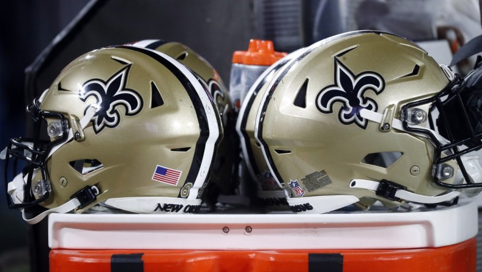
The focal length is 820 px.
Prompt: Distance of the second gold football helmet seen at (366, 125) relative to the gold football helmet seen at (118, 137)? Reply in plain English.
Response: About 349 millimetres, straight-line.

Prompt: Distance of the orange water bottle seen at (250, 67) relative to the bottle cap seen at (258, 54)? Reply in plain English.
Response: About 27 millimetres, straight-line.

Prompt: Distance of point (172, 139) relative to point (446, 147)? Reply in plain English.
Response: About 386 millimetres, straight-line.

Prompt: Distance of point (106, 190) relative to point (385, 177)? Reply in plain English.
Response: About 397 millimetres, straight-line.

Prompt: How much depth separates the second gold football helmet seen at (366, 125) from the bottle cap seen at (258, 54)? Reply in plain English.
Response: The gap is 239 millimetres.

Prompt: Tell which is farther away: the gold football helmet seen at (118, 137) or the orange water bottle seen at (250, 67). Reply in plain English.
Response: The orange water bottle is the more distant one.

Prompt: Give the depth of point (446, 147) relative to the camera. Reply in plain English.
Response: Point (446, 147) sits about 1154 millimetres away.

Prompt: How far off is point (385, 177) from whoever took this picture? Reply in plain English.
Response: Maybe 1162 millimetres.

